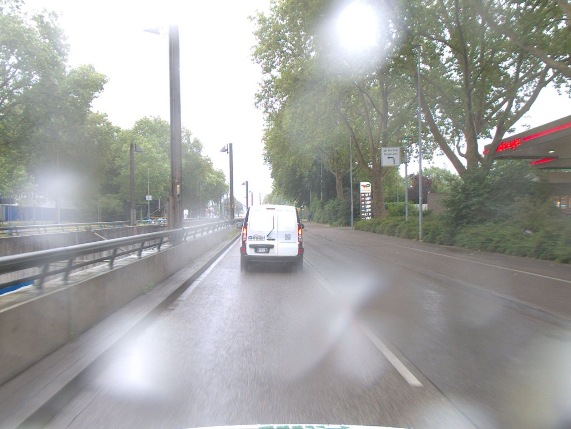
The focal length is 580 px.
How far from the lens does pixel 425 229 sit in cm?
2968

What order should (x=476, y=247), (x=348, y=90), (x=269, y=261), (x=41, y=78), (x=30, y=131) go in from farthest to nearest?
(x=30, y=131)
(x=41, y=78)
(x=348, y=90)
(x=476, y=247)
(x=269, y=261)

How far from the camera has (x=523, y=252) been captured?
61.9 feet

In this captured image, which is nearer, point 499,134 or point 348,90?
point 499,134

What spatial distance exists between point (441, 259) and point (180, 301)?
36.3ft

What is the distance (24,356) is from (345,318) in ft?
16.3

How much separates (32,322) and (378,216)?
45.5m

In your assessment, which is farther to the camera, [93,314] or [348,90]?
[348,90]

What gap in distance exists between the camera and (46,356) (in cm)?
550

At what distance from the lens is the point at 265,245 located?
15.0 meters

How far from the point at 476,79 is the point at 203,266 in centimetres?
2056

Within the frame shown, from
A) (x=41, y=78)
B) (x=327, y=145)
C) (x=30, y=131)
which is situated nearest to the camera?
(x=41, y=78)

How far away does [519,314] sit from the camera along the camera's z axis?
9.45m

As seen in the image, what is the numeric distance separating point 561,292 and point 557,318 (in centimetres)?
219

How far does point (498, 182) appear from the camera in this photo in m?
25.2

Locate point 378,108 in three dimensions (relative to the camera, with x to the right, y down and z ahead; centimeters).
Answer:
(952, -1042, 5946)

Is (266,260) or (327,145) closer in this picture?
(266,260)

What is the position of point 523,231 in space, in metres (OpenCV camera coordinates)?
(7.96, 0.52, 19.49)

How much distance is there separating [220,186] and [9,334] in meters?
10.4

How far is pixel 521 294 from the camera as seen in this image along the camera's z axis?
34.7 ft

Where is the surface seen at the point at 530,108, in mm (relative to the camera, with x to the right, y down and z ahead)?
(13658, -5654, 32422)

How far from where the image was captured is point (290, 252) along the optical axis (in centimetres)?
1504

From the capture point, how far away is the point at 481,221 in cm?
2519
